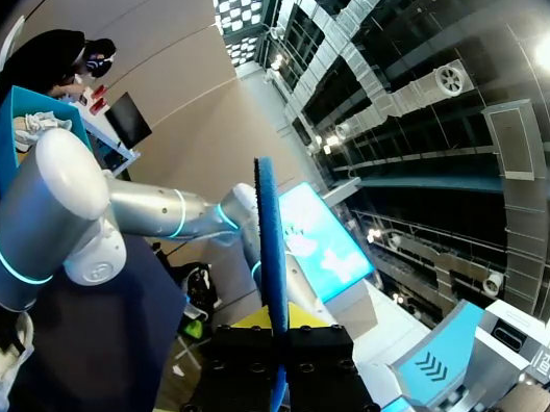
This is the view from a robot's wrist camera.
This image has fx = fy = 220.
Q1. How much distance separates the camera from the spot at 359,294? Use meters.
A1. Roughly 2.260 meters.

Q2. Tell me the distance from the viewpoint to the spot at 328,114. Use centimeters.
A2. The depth is 641.0 centimeters.

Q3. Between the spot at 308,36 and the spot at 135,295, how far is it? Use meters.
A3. The distance is about 6.303 meters.

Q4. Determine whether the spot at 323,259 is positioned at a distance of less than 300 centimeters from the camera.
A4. Yes.

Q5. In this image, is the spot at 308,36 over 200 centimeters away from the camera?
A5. Yes.

